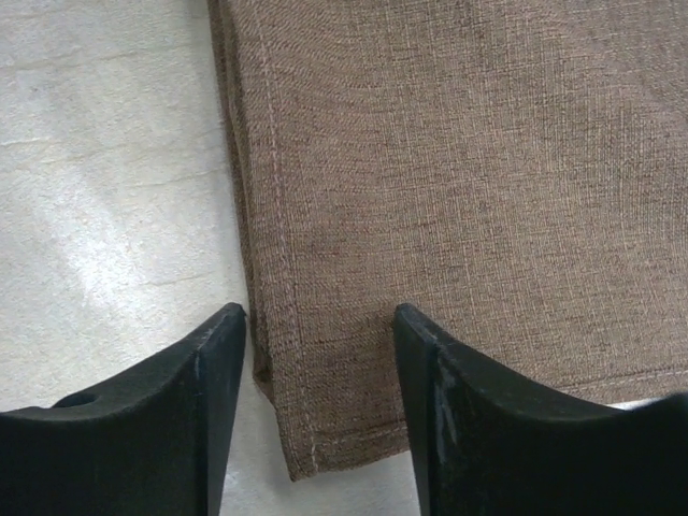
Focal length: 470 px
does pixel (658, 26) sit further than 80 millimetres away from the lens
Yes

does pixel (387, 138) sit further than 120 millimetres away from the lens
Yes

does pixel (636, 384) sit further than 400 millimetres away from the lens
No

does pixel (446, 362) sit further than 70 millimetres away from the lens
Yes

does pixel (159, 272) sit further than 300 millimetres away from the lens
No

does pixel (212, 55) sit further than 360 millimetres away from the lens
No

